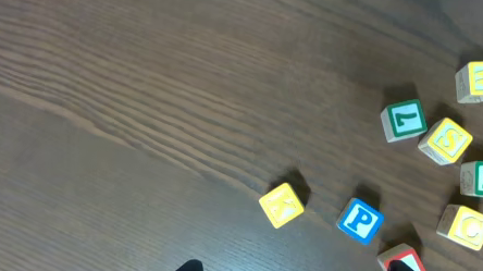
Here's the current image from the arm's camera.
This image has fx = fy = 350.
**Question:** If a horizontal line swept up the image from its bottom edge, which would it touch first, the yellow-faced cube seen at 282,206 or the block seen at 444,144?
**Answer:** The yellow-faced cube.

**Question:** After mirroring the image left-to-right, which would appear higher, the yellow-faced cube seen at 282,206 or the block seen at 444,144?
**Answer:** The block.

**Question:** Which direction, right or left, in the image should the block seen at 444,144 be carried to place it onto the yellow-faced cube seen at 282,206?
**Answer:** Left.

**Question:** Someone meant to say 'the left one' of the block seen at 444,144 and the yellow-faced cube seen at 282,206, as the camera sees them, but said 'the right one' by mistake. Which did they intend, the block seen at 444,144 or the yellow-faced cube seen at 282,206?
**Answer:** The yellow-faced cube.

